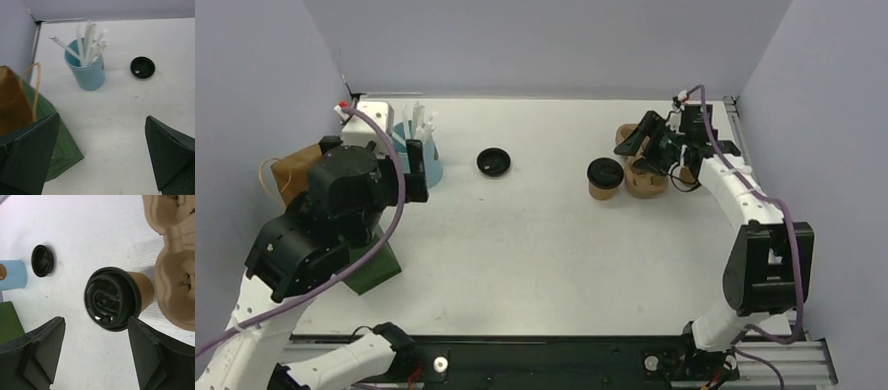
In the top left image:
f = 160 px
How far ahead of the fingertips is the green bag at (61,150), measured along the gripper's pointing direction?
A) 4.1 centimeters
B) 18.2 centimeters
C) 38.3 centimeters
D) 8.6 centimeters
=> A
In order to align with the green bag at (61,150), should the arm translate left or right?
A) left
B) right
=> A
